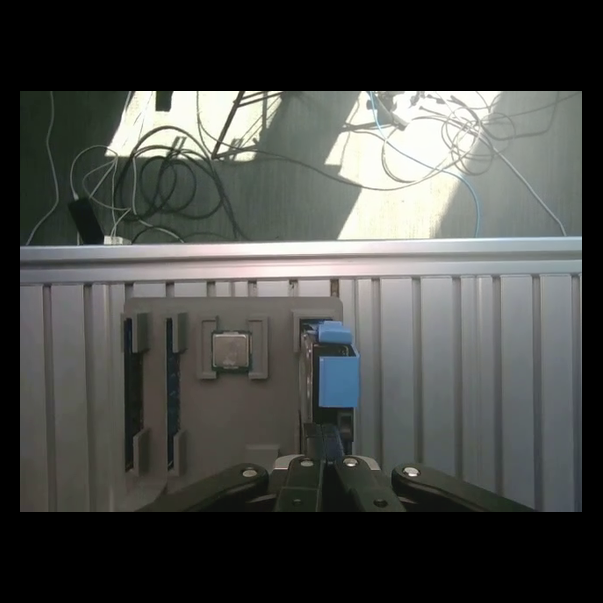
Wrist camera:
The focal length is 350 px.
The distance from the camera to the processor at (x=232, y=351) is 31.6 centimeters.
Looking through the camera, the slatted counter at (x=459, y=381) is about 34.0 centimeters away.
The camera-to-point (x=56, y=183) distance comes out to 117.5 centimeters.
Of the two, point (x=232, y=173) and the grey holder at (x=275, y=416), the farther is point (x=232, y=173).
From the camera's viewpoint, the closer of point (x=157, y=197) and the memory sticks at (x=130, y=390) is the memory sticks at (x=130, y=390).
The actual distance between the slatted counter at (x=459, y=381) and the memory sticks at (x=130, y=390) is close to 30.9 centimeters.
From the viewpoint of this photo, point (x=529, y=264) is 33.8 centimeters away.
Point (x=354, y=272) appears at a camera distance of 33.8 centimeters.
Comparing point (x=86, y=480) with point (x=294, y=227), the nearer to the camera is point (x=86, y=480).
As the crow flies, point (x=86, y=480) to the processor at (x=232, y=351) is 19.7 centimeters.
